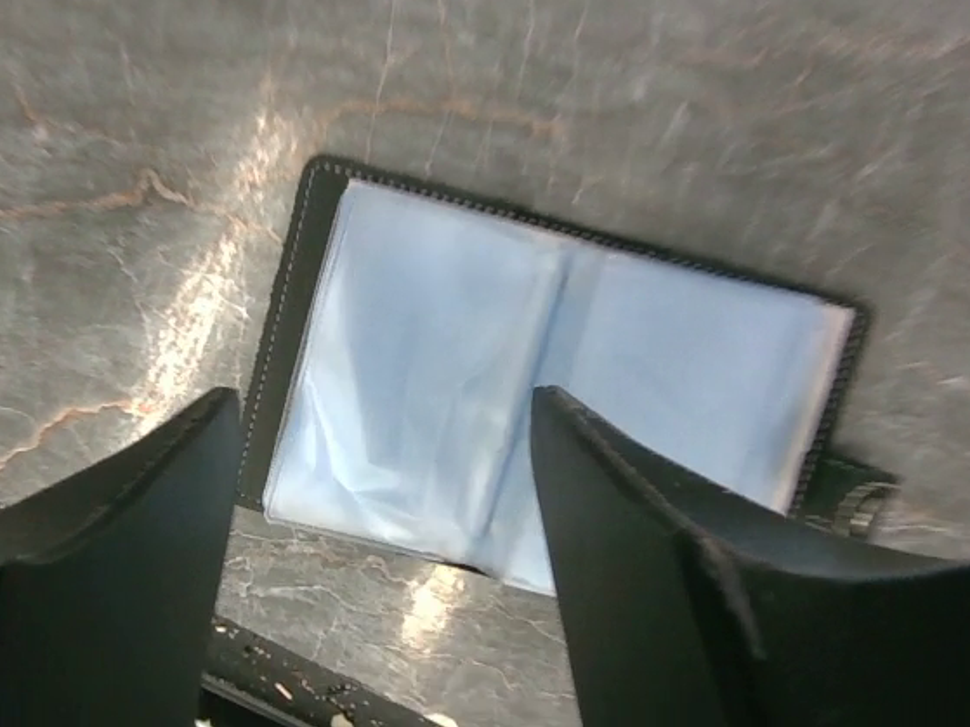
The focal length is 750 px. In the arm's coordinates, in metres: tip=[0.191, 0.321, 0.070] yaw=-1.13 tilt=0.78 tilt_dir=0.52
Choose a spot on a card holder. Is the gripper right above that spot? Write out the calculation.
Card holder: at (453, 301)
Going straight down, the gripper lands at: (404, 357)
Gap right in the picture ≈ 0.013 m
Gap up in the picture ≈ 0.016 m
Picture right, in the arm's axes = (cos(yaw), sin(yaw)) = (cos(-1.13), sin(-1.13)) = (0.427, -0.904)
Picture up, in the arm's axes = (-sin(yaw), cos(yaw)) = (0.904, 0.427)
Move = gap right * picture right + gap up * picture up = 0.013 * (0.427, -0.904) + 0.016 * (0.904, 0.427) = (0.020, -0.005) m
New position = tip + move = (0.191, 0.321) + (0.020, -0.005) = (0.211, 0.316) m
Length of the move = sqrt(0.020^2 + (-0.005)^2) = 0.021 m
Lined up (within 0.02 m)? 0.021 >= 0.02, so no
